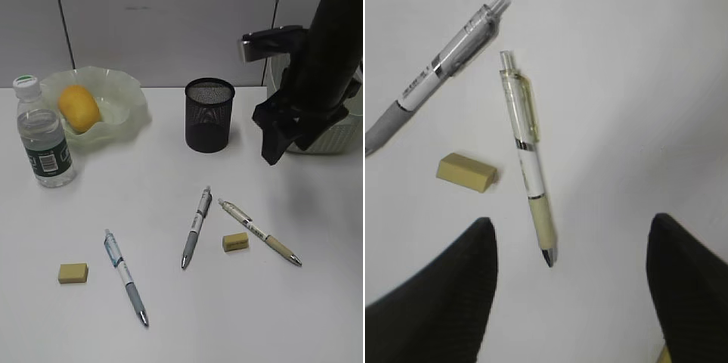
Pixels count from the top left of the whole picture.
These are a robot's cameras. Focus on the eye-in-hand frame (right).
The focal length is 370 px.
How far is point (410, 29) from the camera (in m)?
0.231
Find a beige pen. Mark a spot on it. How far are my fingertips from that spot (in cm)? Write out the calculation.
Where the fingertips would meet: pixel (573, 244), depth ≈ 12.1 cm
Beige pen: pixel (527, 155), depth ≈ 23.9 cm
Forward = object depth - fingertip depth = 23.9 - 12.1 = 11.8 cm
Right of the fingertips ≈ -3.0 cm
Down from the fingertips ≈ -3.3 cm
Total distance = sqrt(forward^2 + right^2 + down^2) = sqrt(11.8^2 + (-3.0)^2 + (-3.3)^2) = 12.6 cm
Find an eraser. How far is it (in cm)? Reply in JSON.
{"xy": [467, 171], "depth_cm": 23.3}
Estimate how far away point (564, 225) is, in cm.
26.0
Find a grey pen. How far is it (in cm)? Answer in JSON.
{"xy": [427, 79], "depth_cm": 22.9}
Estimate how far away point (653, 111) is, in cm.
23.4
